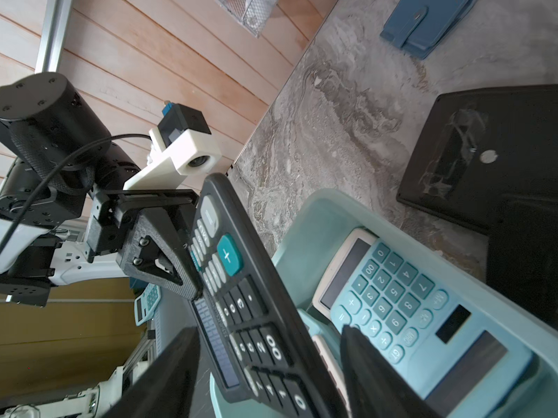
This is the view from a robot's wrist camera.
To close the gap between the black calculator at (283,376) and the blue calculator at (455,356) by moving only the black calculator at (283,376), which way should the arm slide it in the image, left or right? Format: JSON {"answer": "right"}
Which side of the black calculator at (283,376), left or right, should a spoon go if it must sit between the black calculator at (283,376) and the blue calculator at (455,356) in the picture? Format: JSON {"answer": "right"}
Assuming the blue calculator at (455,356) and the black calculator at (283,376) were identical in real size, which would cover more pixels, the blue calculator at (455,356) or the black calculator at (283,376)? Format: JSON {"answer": "the black calculator"}
